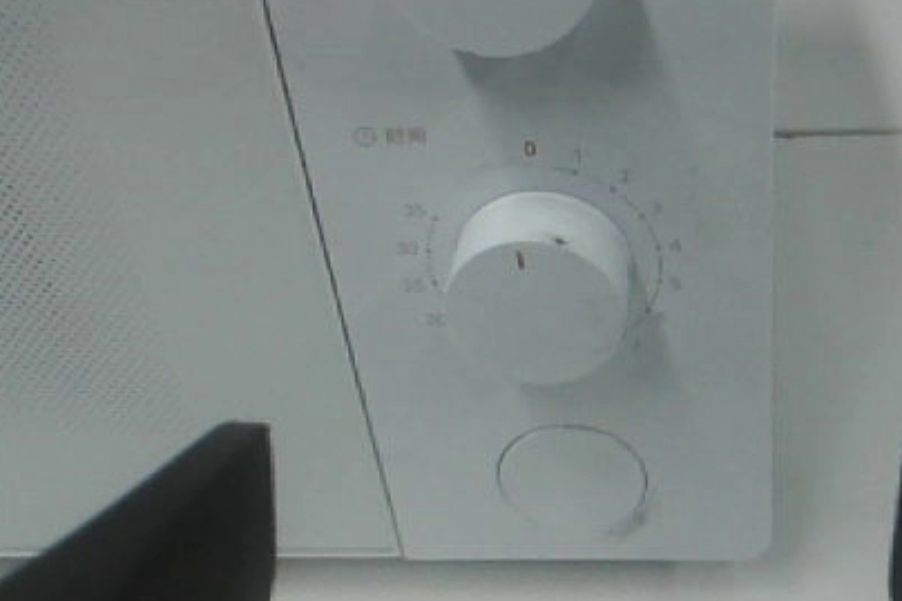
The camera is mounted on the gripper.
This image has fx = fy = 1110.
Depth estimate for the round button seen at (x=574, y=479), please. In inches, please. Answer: 10.3
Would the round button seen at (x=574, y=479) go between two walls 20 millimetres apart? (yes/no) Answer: no
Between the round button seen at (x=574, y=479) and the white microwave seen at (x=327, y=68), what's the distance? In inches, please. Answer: 4.5
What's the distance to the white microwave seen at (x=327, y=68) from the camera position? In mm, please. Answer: 210
